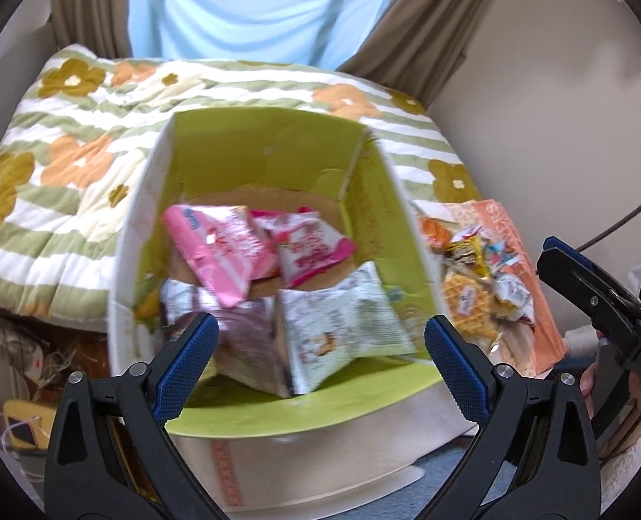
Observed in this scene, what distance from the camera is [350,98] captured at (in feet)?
2.978

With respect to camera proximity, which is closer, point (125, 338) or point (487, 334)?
point (125, 338)

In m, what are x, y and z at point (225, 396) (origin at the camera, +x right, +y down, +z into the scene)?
(-0.082, 0.119, 0.190)

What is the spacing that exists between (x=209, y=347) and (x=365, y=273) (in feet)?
0.609

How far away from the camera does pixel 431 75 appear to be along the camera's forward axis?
3.367 feet

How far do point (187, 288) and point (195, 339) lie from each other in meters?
0.131

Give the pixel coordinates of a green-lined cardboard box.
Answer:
(364, 223)

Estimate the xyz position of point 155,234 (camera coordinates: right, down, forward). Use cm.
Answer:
(-15.3, -2.2, 20.4)

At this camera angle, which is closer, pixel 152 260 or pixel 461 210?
pixel 152 260

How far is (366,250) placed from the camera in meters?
0.313

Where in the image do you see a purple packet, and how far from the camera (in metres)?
(243, 343), 0.187 metres

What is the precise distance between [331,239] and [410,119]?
0.991 metres

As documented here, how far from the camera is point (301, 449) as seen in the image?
8.55 inches

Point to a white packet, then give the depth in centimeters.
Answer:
[343,323], 22.9 centimeters

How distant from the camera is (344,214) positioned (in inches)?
14.19

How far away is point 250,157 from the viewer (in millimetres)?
299

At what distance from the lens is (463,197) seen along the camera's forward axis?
0.811m

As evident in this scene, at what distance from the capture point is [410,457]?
23.5 cm

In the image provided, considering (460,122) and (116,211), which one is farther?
(460,122)

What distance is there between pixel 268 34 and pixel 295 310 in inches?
50.48
